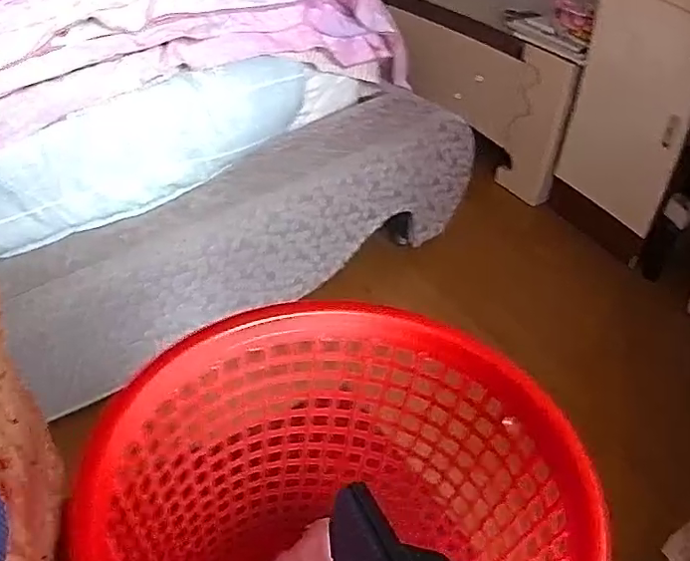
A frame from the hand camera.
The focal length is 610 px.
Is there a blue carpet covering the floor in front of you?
No, the floor you see is brown and has no blue carpet.
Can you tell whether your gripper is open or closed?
No, too little of the gripper can be clearly made out to tell if it is open or closed.
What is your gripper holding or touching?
It isn't clear whether the gripper is holding anything, though a dark object and something pink are at the bottom of the view.
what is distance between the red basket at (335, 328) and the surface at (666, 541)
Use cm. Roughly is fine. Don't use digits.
Eighty-three centimetres
